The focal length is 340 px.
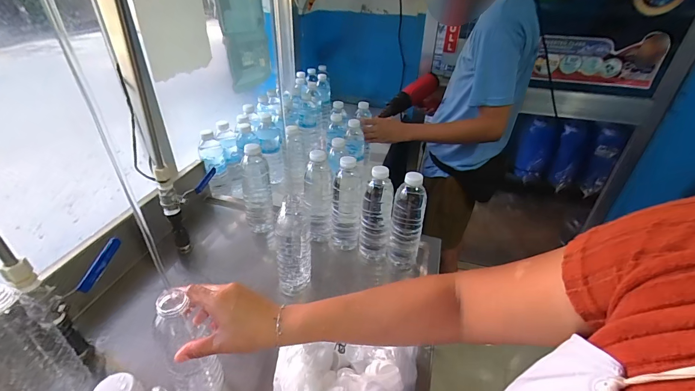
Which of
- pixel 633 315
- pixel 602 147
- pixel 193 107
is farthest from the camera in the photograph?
pixel 602 147

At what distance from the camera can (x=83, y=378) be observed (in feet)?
1.64

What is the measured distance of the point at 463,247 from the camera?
1847 millimetres

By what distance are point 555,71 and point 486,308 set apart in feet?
4.03

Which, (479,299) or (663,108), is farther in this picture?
(663,108)

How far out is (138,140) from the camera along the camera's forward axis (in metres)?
0.75

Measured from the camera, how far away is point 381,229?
27.00 inches

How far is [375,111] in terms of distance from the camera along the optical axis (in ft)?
5.05

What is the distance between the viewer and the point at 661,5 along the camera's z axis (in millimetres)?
1083

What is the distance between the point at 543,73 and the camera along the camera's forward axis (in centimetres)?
123.7

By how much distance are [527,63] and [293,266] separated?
78.2 centimetres

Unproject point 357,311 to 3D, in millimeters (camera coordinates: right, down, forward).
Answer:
(11, 137, 395)

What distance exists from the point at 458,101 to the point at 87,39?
868 millimetres

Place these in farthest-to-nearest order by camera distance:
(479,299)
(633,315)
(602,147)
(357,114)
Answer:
(602,147) → (357,114) → (479,299) → (633,315)

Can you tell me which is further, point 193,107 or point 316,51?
point 316,51

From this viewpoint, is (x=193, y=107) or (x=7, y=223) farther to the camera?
(x=193, y=107)

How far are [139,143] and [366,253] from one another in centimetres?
56.0

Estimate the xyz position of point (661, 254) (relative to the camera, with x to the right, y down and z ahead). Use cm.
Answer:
(20.1, 3.8, 21.4)

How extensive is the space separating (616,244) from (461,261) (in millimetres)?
1670

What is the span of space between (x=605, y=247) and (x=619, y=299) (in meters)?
0.04

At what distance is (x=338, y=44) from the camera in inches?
53.12

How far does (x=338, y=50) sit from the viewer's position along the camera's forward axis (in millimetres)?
1366

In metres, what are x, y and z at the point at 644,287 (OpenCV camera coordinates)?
(0.193, 0.060, 0.217)
